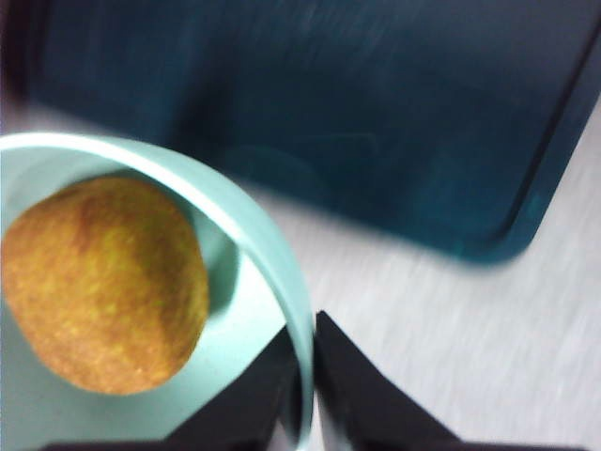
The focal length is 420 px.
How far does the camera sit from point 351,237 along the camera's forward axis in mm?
215

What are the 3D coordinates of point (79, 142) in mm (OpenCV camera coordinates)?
(-43, -15, 80)

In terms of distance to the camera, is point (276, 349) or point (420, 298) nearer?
point (276, 349)

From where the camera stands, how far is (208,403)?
0.077 m

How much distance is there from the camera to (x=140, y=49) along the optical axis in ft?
0.661

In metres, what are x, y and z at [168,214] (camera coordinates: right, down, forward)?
(-0.040, -0.003, 0.121)

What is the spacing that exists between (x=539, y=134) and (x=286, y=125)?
0.116 m

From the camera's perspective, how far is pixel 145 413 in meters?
0.144

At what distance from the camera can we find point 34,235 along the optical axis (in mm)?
108

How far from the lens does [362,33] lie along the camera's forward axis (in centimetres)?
19.3

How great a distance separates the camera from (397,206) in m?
0.207

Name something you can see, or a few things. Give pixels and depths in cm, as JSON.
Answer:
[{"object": "yellowish fruit", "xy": [104, 283], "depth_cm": 10.4}]

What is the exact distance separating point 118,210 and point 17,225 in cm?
2.7

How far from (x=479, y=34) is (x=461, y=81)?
21 mm

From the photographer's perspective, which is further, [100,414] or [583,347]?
[583,347]

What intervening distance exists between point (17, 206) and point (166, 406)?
0.081 meters

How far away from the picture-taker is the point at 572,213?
0.205m

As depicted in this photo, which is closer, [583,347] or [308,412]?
[308,412]
